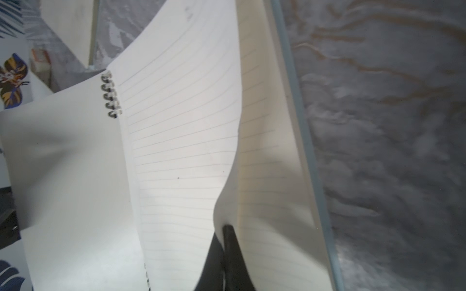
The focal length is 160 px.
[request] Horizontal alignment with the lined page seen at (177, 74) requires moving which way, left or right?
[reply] Left
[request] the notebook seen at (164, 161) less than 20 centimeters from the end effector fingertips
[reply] Yes
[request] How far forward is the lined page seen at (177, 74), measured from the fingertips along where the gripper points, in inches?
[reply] 2.6 inches
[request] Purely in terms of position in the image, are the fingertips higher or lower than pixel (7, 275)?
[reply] Higher
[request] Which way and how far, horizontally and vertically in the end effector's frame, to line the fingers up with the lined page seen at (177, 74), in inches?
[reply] Left by 1.5 inches / up by 3.0 inches
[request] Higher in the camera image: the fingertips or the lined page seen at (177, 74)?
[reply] The lined page seen at (177, 74)
